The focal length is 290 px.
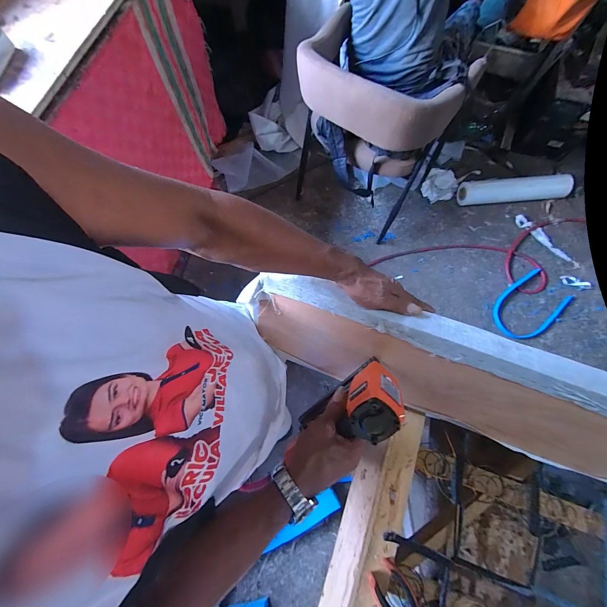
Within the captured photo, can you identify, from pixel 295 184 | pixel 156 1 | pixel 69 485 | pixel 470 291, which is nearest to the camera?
pixel 69 485

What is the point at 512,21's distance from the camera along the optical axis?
968 mm

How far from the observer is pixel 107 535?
183 millimetres

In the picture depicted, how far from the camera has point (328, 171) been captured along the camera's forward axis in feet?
4.725

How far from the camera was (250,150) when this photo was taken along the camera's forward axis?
1433 millimetres

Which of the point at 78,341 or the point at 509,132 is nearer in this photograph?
the point at 78,341

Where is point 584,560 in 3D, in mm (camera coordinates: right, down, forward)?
(976, 890, 996)

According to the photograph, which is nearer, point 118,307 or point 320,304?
point 118,307

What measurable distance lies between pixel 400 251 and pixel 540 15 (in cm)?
85.8

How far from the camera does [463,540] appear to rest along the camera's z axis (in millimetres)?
662

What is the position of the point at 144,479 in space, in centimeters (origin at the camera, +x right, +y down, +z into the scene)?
(-12.1, 13.3, 21.8)

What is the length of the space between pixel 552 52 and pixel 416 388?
1.701 m

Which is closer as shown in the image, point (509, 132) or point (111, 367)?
point (111, 367)

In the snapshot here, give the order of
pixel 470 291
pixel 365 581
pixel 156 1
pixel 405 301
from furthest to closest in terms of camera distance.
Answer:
pixel 470 291, pixel 156 1, pixel 365 581, pixel 405 301

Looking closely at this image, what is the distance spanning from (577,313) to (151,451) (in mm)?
1690

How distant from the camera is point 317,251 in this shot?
0.387 m

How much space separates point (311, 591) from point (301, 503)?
102.9cm

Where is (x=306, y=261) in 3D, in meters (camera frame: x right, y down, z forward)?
(0.004, -0.058, 0.393)

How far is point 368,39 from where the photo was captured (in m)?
0.894

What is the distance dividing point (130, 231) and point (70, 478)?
17.6 cm

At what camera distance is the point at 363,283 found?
41.2 cm

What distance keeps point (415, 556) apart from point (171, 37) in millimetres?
1650

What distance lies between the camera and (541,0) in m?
0.885
